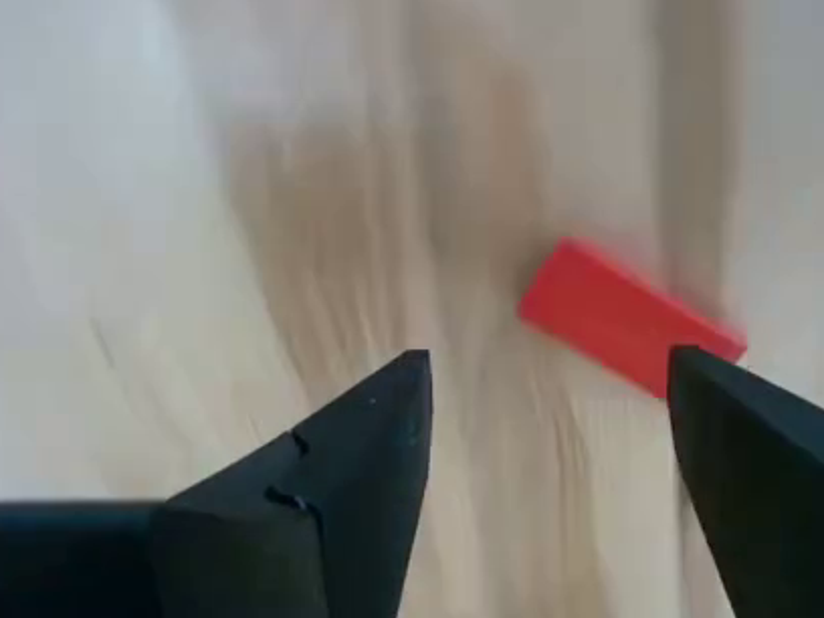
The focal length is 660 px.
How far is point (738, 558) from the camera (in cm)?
8.2
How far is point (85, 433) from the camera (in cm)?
14.9
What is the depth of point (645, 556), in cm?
16.4
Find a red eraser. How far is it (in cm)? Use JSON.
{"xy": [590, 301], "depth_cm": 13.9}
